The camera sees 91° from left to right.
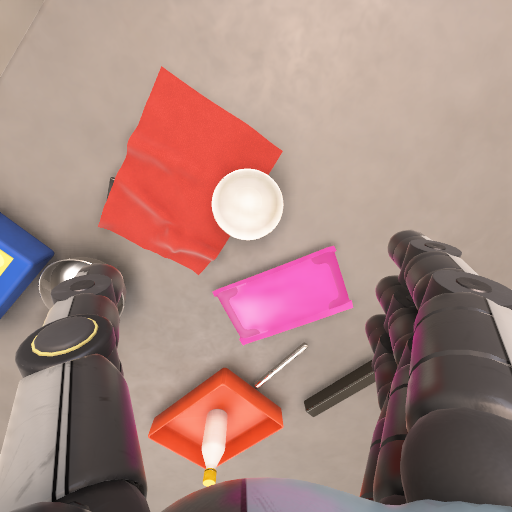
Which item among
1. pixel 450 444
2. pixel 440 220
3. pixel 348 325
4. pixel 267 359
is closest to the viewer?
pixel 450 444

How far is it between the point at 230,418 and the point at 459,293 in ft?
2.48

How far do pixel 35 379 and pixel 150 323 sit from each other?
1.706 ft

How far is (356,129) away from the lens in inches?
15.98

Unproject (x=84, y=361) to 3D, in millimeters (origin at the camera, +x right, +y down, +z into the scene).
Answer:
(-55, 34, 80)

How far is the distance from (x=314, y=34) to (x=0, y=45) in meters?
1.42

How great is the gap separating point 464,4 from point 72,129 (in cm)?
60.4

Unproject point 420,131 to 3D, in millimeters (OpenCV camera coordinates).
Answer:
(271, -205, 409)

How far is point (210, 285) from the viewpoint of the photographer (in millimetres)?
517

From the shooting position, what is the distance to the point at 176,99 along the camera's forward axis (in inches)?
15.09

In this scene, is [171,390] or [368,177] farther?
[171,390]

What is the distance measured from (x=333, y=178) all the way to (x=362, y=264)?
0.611 feet

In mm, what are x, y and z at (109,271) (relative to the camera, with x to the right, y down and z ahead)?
(-85, 9, 145)

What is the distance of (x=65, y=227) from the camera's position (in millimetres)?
461

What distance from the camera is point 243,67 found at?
369 mm

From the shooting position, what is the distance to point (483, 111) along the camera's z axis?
39.9 centimetres

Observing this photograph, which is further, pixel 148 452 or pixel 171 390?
pixel 148 452

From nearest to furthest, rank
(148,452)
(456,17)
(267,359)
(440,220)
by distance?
(456,17)
(440,220)
(267,359)
(148,452)

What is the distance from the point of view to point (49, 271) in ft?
1.46

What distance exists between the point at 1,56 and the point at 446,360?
5.578 ft

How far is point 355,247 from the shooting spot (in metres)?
0.49

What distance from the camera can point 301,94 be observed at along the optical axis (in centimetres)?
38.5

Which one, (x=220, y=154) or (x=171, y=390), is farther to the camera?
(x=171, y=390)
